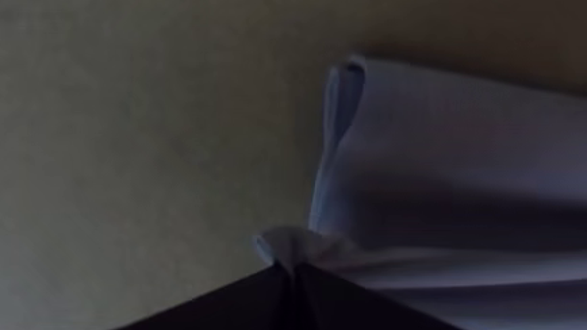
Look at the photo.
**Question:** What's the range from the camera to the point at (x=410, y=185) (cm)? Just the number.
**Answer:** 15.8

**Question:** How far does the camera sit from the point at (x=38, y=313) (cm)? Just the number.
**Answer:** 13.9

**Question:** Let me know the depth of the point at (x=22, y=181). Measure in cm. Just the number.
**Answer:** 14.5

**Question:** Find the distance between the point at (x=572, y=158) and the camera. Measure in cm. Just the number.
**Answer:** 16.5

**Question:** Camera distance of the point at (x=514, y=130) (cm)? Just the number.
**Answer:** 16.4

